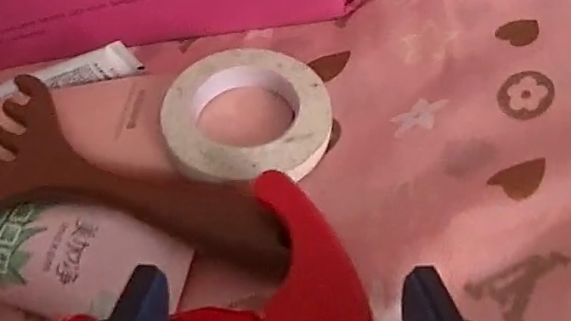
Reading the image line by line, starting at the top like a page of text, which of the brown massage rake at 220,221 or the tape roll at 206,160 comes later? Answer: the brown massage rake
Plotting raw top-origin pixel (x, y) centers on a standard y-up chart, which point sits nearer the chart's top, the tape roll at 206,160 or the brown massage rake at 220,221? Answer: the brown massage rake
